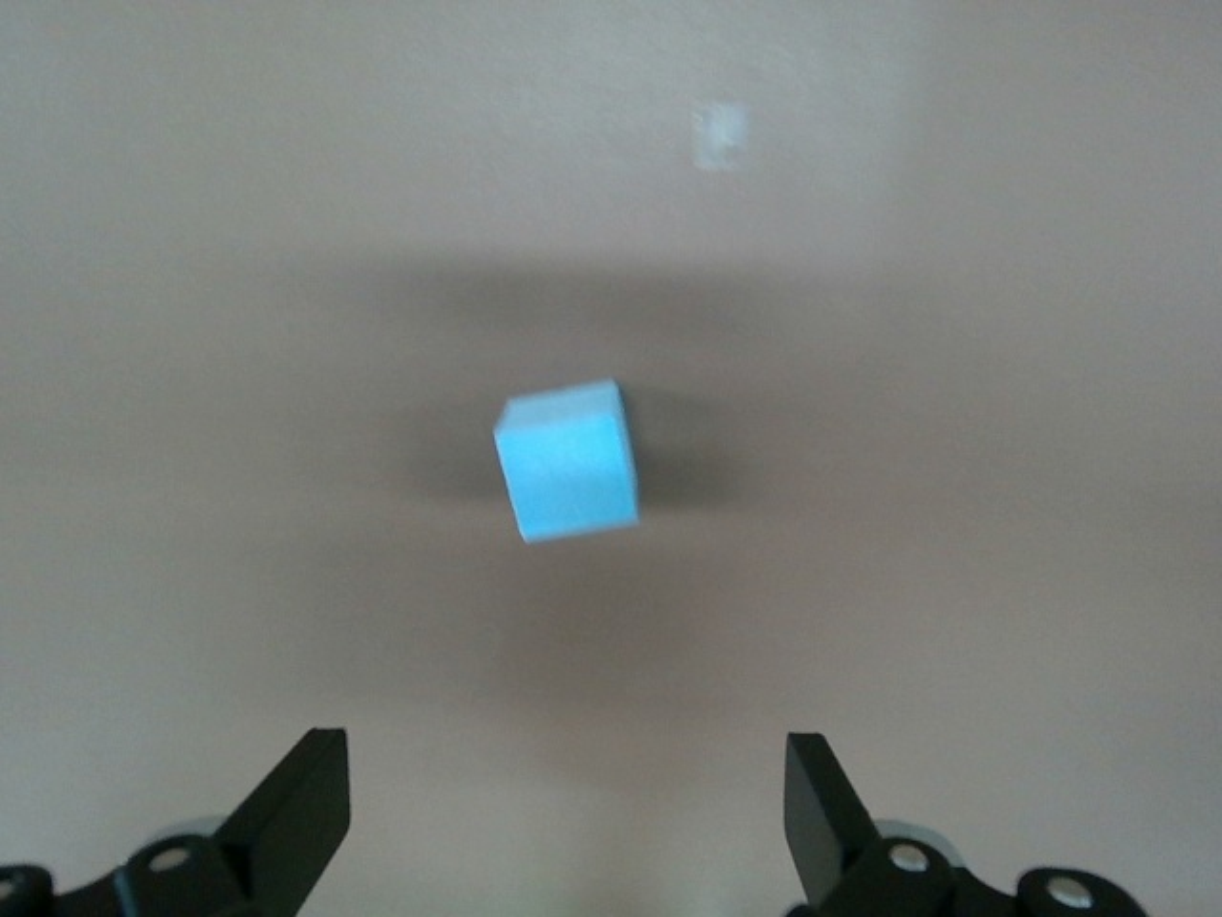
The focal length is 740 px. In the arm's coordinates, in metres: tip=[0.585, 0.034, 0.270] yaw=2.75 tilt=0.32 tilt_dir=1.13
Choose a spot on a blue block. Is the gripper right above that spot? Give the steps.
Blue block: pixel (568, 459)
Spot straight below the gripper: (602, 413)
Error right in the image ~ -0.018 m
Error up in the image ~ -0.022 m
Image right, in the arm's axes = (cos(yaw), sin(yaw)) = (cos(2.75), sin(2.75)) = (-0.924, 0.382)
Image up, in the arm's axes = (-sin(yaw), cos(yaw)) = (-0.382, -0.924)
Move = error right * image right + error up * image up = -0.018 * (-0.924, 0.382) + (-0.022) * (-0.382, -0.924) = (0.025, 0.013) m
Target = tip + move = (0.585, 0.034) + (0.025, 0.013) = (0.610, 0.047) m
Distance to move = sqrt(0.025**2 + 0.013**2) = 0.028 m
Lined up (within 0.02 m)? 0.028 >= 0.02, so no
